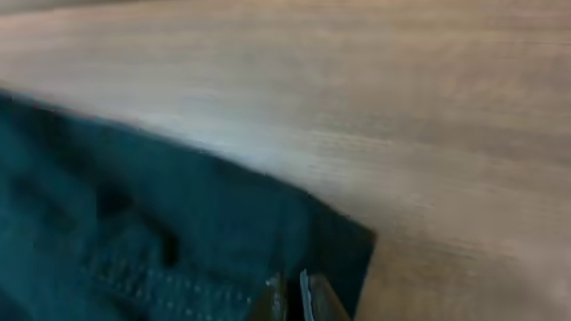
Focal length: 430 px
**Question:** Say the depth of point (x=336, y=49). Tell me briefly.
**Answer:** 0.238m.

**Question:** Along the viewing direction, how far away is point (x=229, y=58)? Tell me briefly.
**Answer:** The depth is 0.270m.

**Question:** point (x=457, y=169) or point (x=130, y=227) nearer to camera
Tell me briefly.
**Answer:** Going with point (x=457, y=169).

**Question:** What is the true 3D distance from point (x=42, y=201) to point (x=321, y=308)? Tell me briefly.
**Answer:** Estimated: 0.250m.

**Question:** How far back from the lens is point (x=321, y=308)? Tell me briefly.
**Answer:** 0.074m or so.

